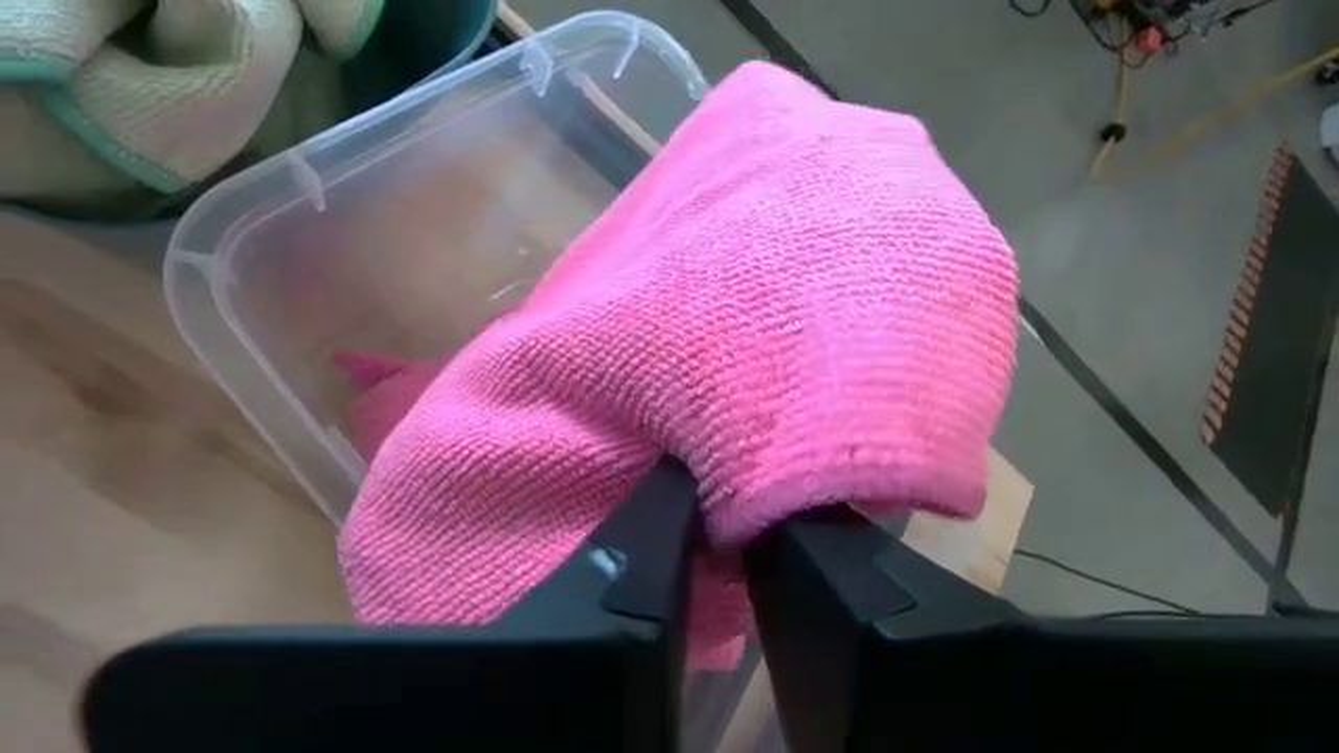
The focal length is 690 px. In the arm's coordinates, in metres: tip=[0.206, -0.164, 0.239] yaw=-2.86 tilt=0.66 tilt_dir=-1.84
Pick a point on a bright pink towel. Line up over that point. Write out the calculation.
Bright pink towel: at (712, 333)
Where the gripper would land: (733, 487)
Gap right in the image ≈ -0.009 m
Gap up in the image ≈ 0.021 m
Image right, in the arm's axes = (cos(yaw), sin(yaw)) = (cos(-2.86), sin(-2.86)) = (-0.961, -0.278)
Image up, in the arm's axes = (-sin(yaw), cos(yaw)) = (0.278, -0.961)
Move = gap right × image right + gap up × image up = -0.009 × (-0.961, -0.278) + 0.021 × (0.278, -0.961) = (0.014, -0.018) m
Target = tip + move = (0.206, -0.164) + (0.014, -0.018) = (0.220, -0.182) m
Length of the move = √(0.014² + (-0.018)²) = 0.023 m
Lined up before moving (within 0.02 m)? 0.023 ≥ 0.02, so no
